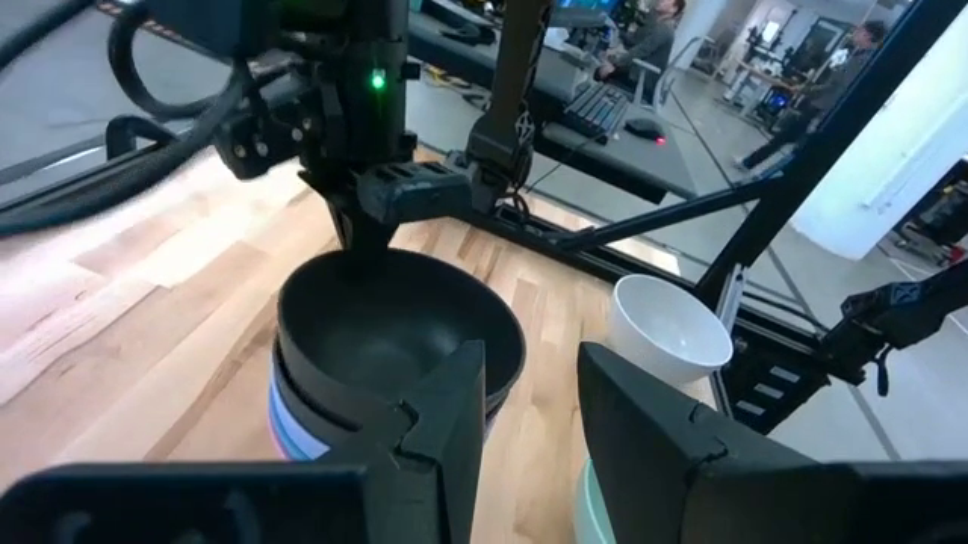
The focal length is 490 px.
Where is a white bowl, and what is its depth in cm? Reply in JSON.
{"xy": [654, 304], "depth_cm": 61.2}
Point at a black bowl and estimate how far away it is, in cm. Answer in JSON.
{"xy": [374, 322], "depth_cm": 34.3}
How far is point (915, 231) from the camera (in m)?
4.115
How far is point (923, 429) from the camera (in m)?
2.177
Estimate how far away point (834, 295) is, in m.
3.118
